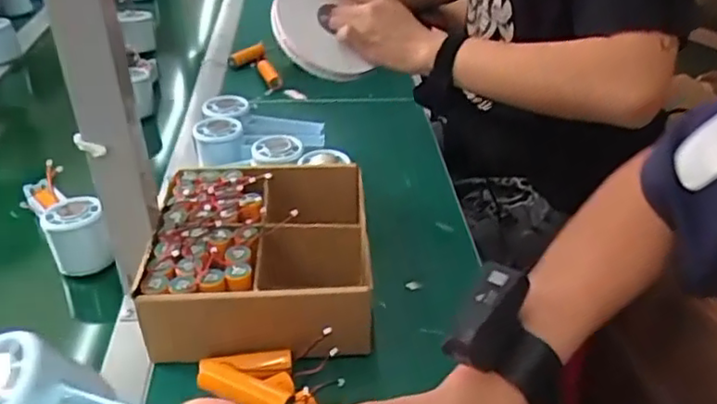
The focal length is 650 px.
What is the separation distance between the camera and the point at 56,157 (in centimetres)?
127.1

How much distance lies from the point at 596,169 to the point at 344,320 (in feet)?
2.704

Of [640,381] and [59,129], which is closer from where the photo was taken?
[640,381]

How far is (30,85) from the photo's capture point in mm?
1101

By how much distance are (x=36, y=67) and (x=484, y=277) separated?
0.967m

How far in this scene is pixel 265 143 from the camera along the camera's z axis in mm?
723

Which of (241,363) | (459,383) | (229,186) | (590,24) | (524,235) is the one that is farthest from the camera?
(524,235)

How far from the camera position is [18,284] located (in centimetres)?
138.8

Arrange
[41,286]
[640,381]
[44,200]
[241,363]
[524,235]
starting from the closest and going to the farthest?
[241,363] → [44,200] → [524,235] → [640,381] → [41,286]

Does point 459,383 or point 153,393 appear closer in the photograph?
point 459,383

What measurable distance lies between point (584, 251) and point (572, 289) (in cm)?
3.4

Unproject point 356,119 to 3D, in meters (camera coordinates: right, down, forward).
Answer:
(-0.003, -0.125, 0.971)

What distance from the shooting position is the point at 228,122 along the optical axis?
762mm

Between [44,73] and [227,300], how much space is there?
826 millimetres

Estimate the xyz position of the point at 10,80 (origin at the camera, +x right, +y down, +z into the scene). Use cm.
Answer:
(-57.7, -20.2, 107.2)

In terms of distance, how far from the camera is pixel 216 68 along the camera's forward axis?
1.055m

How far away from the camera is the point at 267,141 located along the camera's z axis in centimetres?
72.5

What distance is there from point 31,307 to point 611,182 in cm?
134.6

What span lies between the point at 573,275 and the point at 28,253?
4.102ft

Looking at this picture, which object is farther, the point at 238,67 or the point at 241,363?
the point at 238,67

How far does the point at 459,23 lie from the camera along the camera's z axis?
1441mm

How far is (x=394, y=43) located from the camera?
717 mm

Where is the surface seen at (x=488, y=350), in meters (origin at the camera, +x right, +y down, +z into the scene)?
(0.078, 0.090, 0.389)
